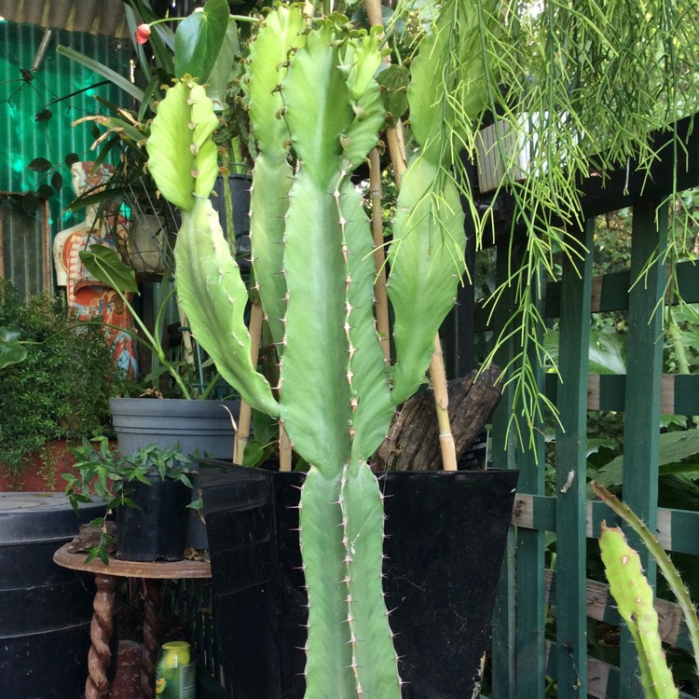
(1) Measure the width of the black plastic plant pot seen at 154,521 from the image.
Solution: roughly 12 cm
(2) What is the real-world size of the branching cactus arm seen at 271,157 at its longest?
Solution: roughly 47 cm
(3) So how long's the grey plastic plant pot seen at 178,430?
Solution: roughly 30 cm
